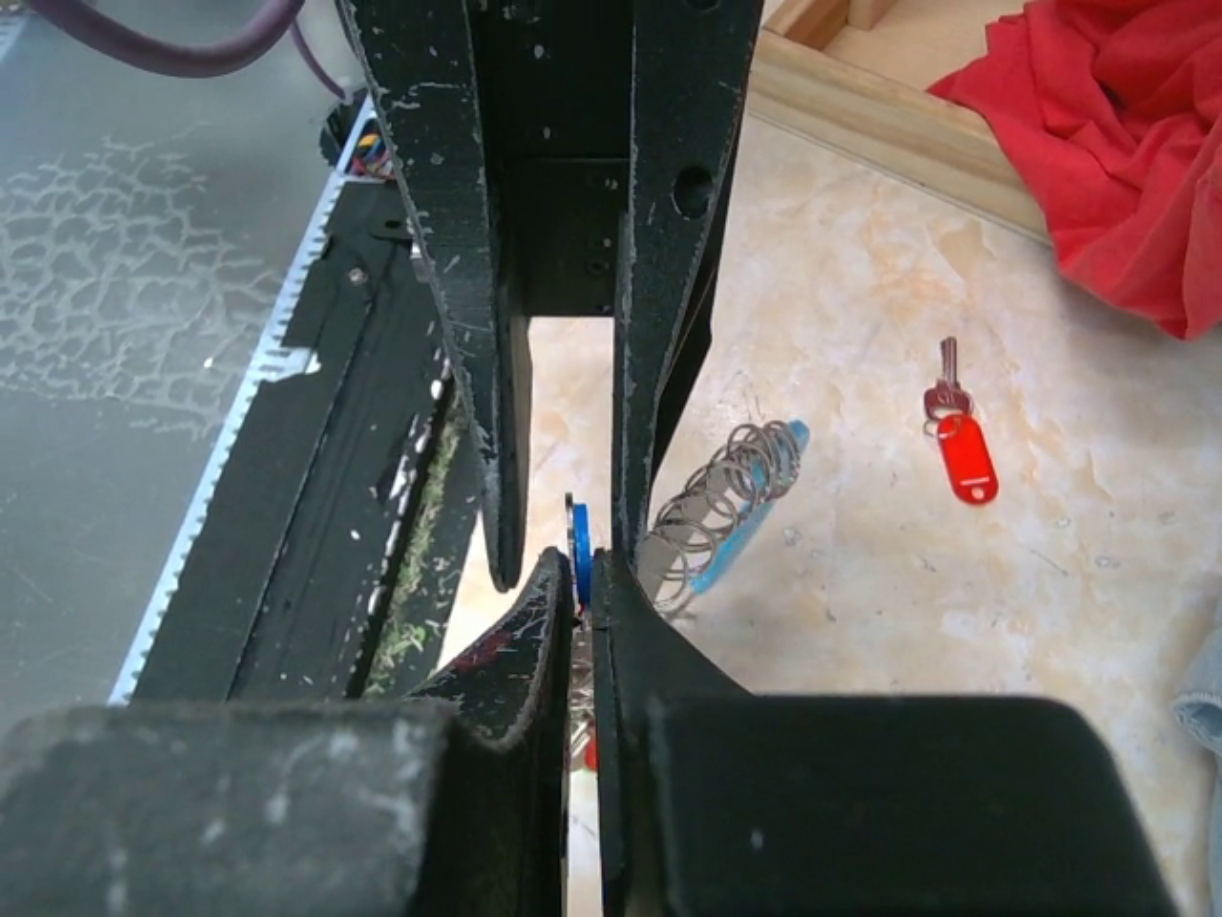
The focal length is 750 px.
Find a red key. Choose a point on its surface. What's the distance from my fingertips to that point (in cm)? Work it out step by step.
Where the fingertips would meet: pixel (591, 566), depth ≈ 14.9 cm
Red key: pixel (961, 438), depth ≈ 38.2 cm
Forward = object depth − fingertip depth = 38.2 − 14.9 = 23.3 cm
Right of the fingertips ≈ 18.4 cm
Down from the fingertips ≈ -3.4 cm
Distance = √(forward² + right² + down²) = √(23.3² + 18.4² + (-3.4)²) = 29.9 cm
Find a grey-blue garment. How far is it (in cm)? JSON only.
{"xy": [1198, 698], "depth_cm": 28.1}
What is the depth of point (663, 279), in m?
0.14
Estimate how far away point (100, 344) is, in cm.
47.6
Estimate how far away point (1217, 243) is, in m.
0.26
